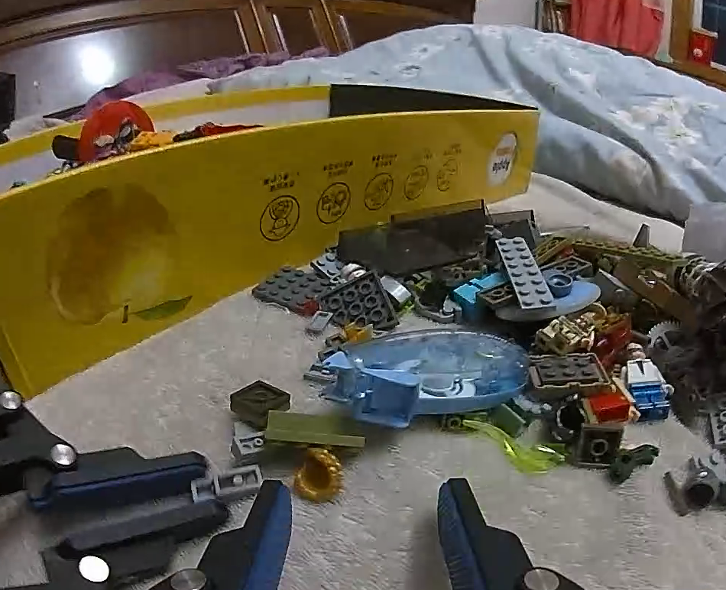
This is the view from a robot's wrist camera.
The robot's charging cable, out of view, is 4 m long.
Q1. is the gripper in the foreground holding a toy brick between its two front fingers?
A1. No, there's nothing between the two front fingers.

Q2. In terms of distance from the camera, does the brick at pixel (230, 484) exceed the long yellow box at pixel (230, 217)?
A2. no

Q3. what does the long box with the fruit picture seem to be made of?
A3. It looks like cardboard.

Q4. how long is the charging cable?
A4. 4 m

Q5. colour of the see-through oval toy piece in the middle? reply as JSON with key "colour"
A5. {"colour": "light blue"}

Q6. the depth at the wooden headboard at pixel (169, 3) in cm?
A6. roughly 97.3cm

